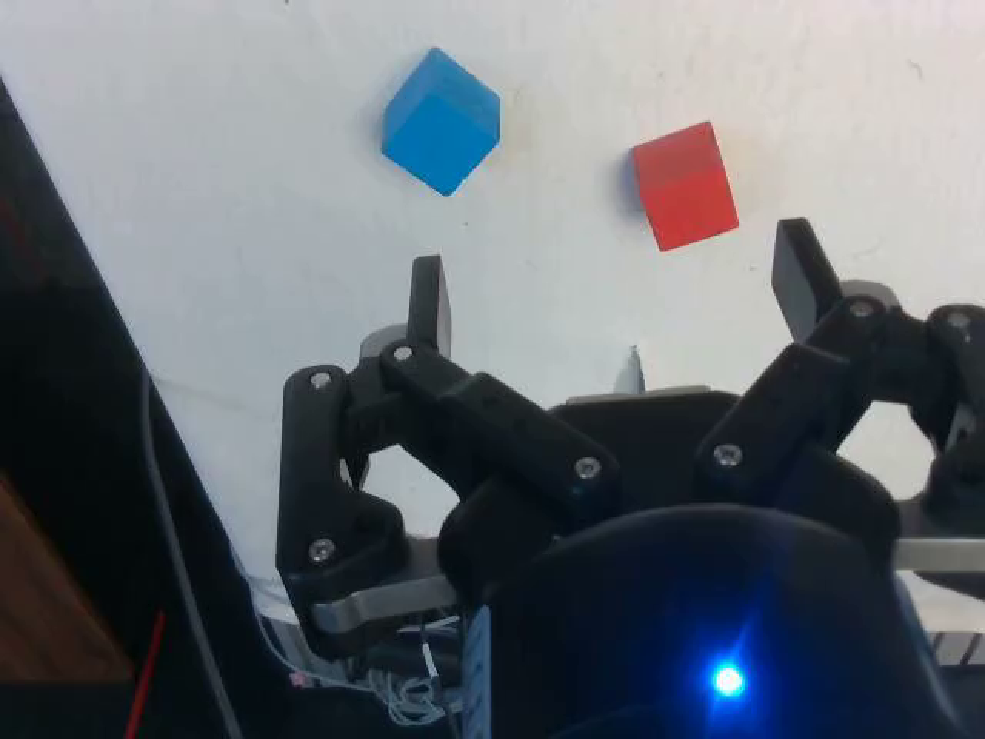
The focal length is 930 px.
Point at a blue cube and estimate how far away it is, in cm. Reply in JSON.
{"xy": [442, 120], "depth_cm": 51.5}
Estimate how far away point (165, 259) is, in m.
0.649
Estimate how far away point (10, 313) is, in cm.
165.0
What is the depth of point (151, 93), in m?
0.561
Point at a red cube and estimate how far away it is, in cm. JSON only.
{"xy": [684, 187], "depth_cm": 54.6}
